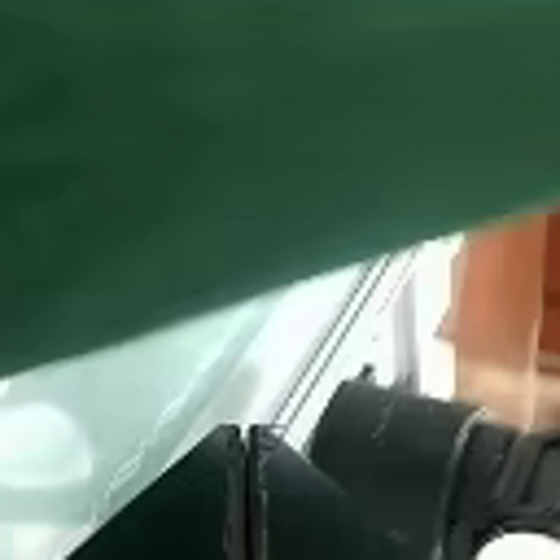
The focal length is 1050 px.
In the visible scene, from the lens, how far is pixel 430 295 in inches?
27.29

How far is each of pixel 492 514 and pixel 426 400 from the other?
0.08m

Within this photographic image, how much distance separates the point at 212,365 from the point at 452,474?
131mm

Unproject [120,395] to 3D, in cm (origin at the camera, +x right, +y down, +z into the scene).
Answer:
(-5.4, 4.0, 35.6)

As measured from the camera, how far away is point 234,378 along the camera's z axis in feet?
1.43

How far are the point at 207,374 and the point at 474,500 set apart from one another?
0.455 ft

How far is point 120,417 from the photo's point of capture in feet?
1.18

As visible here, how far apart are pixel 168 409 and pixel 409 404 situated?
0.16 metres

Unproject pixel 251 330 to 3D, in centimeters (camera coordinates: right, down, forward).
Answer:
(-1.2, 2.1, 44.5)

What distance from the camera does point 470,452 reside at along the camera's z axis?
0.48m

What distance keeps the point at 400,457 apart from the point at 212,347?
4.90 inches

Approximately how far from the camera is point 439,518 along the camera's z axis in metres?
0.47

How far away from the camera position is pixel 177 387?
393 millimetres

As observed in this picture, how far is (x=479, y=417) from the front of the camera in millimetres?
502

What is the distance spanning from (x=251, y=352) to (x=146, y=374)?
3.34 inches

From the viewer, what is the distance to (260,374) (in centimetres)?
46.0

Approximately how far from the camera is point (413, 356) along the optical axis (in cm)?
67.8

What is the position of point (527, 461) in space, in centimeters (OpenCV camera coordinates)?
(11.0, 8.1, 46.9)
